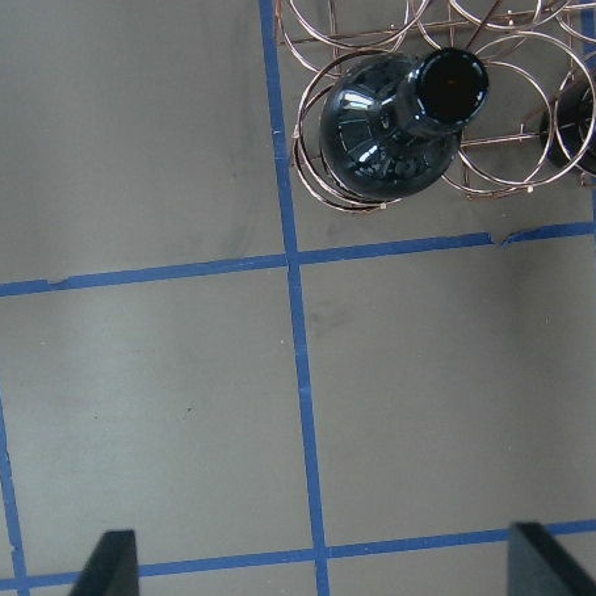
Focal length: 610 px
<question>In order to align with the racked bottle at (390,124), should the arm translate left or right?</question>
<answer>right</answer>
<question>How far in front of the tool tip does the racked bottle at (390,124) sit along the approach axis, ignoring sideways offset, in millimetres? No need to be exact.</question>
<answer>126</answer>
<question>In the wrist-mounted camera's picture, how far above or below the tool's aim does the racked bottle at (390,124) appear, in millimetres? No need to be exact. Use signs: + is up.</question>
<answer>134</answer>
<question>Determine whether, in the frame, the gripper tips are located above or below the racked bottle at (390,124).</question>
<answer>below</answer>
